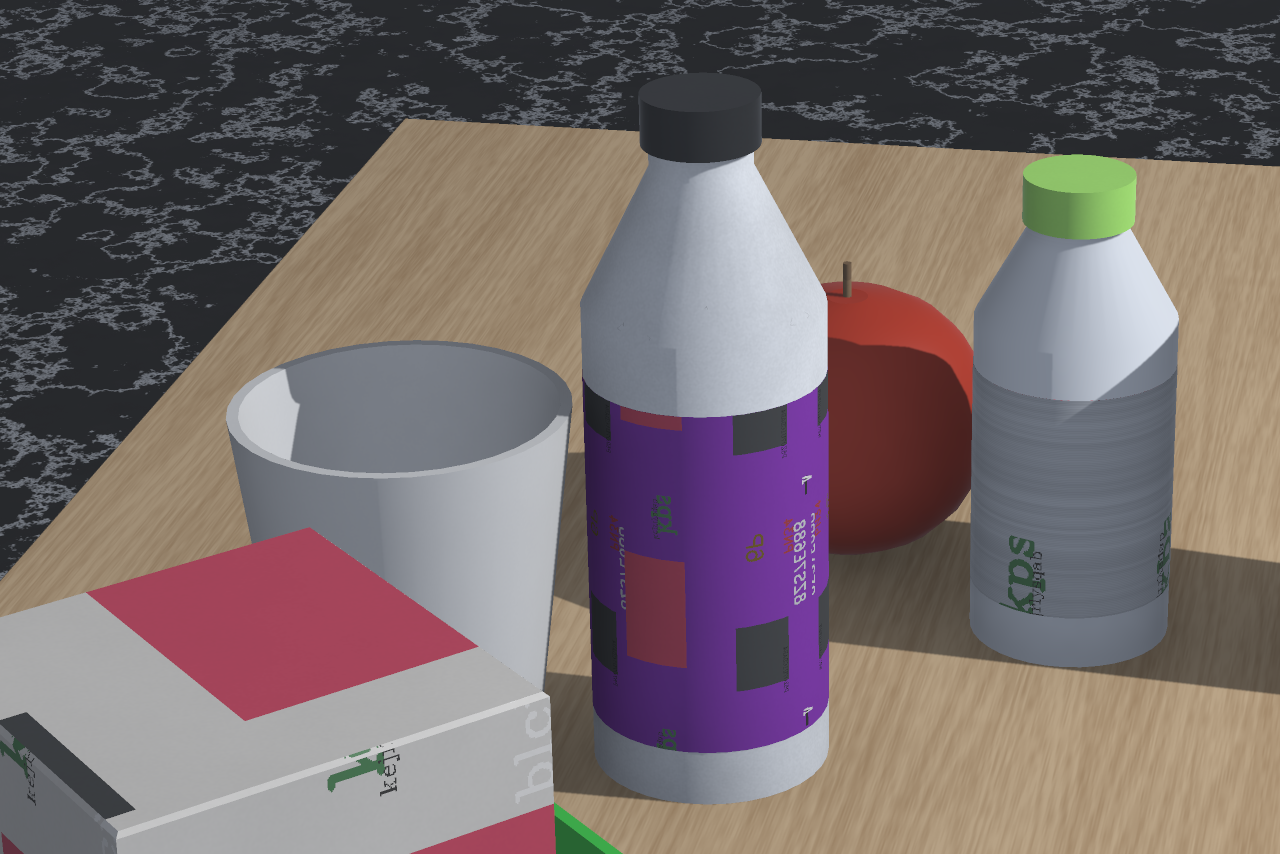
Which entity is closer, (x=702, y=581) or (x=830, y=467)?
(x=702, y=581)

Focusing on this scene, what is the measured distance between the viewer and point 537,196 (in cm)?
136.8

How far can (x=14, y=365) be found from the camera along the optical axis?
310.4cm

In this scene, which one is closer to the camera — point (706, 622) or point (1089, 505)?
point (706, 622)

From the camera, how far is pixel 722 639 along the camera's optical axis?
93.3cm

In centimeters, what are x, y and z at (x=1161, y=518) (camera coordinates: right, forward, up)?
(14.2, 101.2, -2.5)

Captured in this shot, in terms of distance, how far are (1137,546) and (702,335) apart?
0.553 ft

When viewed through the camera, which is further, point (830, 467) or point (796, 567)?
point (830, 467)

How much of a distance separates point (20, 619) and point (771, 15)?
3.373 m

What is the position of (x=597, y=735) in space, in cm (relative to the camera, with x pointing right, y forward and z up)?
(-1.1, 97.0, -8.0)

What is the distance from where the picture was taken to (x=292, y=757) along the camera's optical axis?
562 millimetres

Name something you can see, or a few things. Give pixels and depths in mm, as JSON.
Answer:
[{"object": "bottle", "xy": [706, 467], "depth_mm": 914}]

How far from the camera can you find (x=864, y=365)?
1043 millimetres

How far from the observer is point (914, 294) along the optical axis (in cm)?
127.0

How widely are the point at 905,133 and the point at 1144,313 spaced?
261.4 cm

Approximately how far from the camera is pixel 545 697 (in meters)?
0.579

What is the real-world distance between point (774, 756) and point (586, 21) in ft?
9.935

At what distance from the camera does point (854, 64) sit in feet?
12.406
